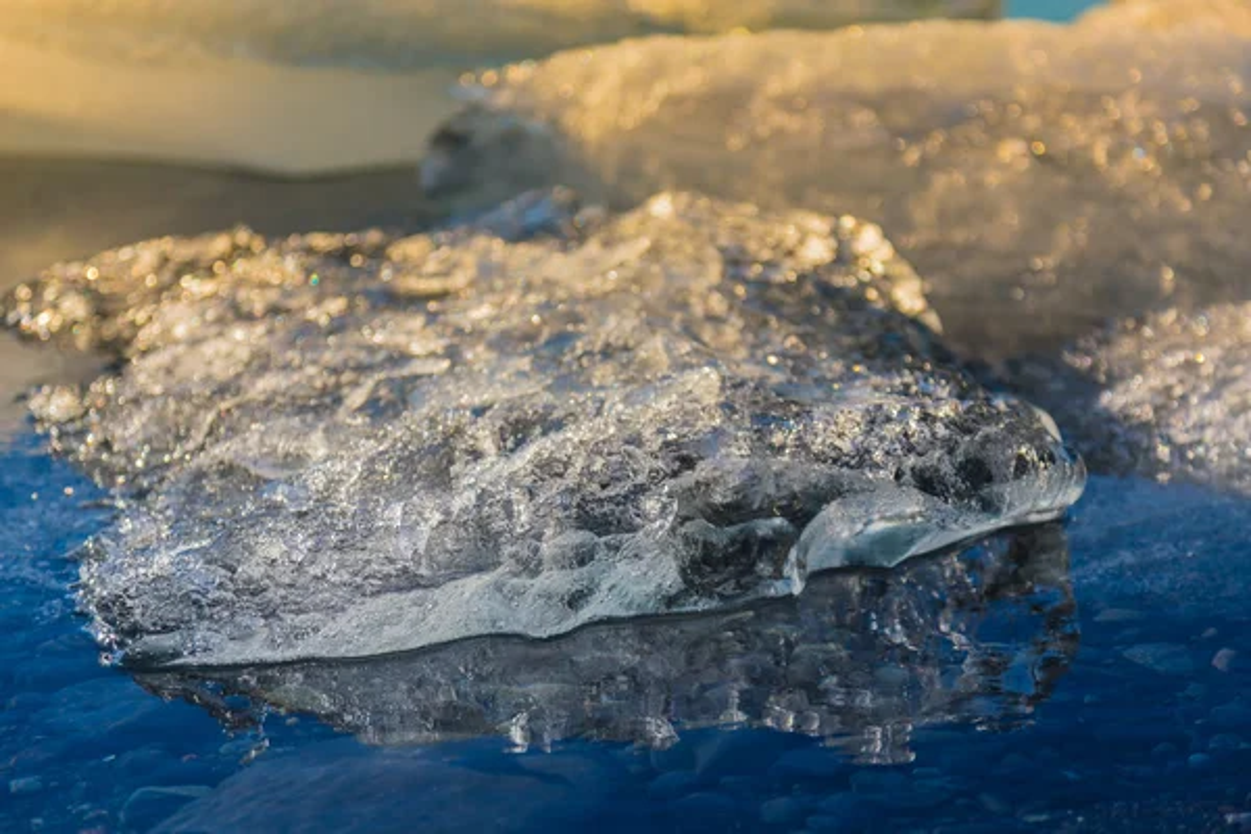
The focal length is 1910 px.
Estimate the camera's range to point (822, 586). Write numbers in words. -> one hundred sixty-one centimetres
What is the distance between the camera and the large ice chunk at (724, 668)? Write numbers in words. -> one hundred forty-nine centimetres
Can you estimate how far the large ice chunk at (724, 668) is from point (520, 472)? Write numbers in words. -> twenty-nine centimetres
Camera-to-point (557, 693) range? Write numbers in words. -> one hundred forty-six centimetres
